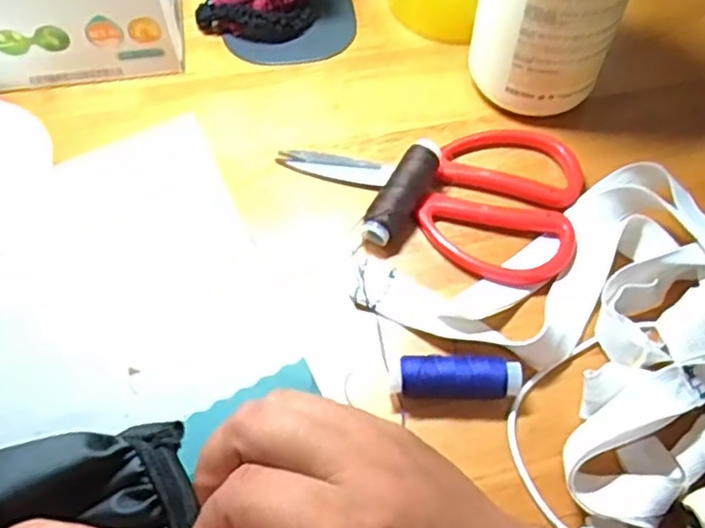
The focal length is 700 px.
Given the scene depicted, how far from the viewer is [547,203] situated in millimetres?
371

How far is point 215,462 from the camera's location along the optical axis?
0.23 meters

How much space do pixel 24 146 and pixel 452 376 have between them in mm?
260

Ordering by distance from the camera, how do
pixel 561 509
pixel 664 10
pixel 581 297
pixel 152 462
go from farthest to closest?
pixel 664 10 > pixel 581 297 > pixel 561 509 > pixel 152 462

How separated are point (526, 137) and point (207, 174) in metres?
0.19

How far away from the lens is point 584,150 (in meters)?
0.40

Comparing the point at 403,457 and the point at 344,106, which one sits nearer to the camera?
the point at 403,457

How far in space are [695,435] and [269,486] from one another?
19.9 centimetres

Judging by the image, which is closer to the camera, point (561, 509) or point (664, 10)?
point (561, 509)

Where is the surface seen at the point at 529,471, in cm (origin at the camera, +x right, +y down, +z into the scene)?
(7.9, 9.3, 31.0)

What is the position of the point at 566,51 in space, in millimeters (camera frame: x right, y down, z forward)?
(109, -109, 355)

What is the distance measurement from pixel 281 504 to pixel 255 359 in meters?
0.10

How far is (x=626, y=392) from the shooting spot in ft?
1.01

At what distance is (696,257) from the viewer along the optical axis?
0.33 metres

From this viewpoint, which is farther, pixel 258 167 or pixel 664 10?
pixel 664 10

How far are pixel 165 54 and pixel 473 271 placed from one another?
216 millimetres

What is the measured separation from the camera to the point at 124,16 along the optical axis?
0.38m

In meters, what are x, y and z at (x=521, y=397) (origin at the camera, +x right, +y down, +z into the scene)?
(0.079, 0.062, 0.323)

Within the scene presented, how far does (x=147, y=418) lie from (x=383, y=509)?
11.9 centimetres

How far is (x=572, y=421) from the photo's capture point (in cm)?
31.7

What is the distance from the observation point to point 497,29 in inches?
14.50

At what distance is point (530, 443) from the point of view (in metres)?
0.32

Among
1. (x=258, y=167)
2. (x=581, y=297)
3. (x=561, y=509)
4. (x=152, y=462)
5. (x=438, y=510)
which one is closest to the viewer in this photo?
(x=438, y=510)
